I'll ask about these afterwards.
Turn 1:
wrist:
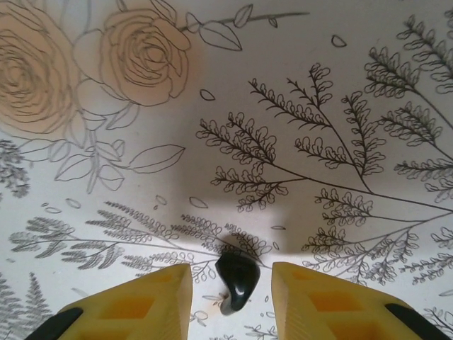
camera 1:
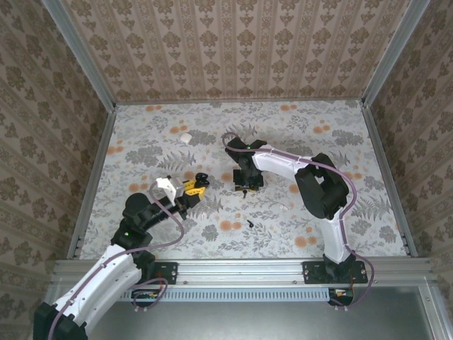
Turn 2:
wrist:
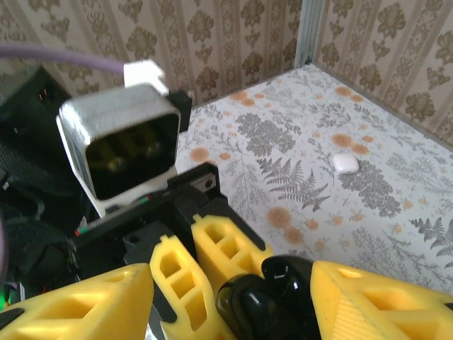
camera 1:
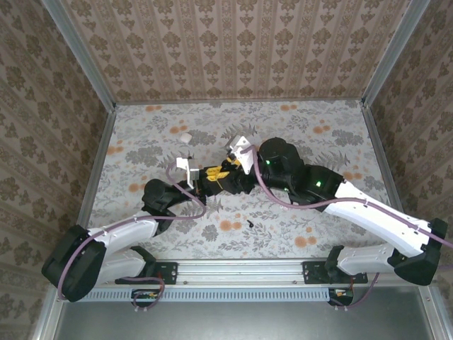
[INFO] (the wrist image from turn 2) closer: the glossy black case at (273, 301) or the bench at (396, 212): The glossy black case.
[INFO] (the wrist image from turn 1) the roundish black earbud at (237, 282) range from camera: 10 centimeters.
